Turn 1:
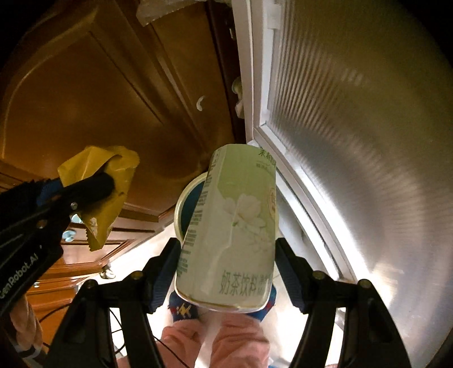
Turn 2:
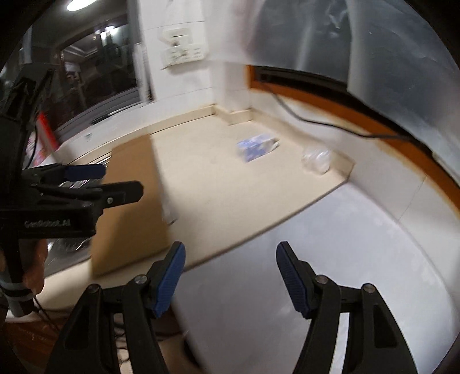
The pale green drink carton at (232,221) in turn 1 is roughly 2 inches across.
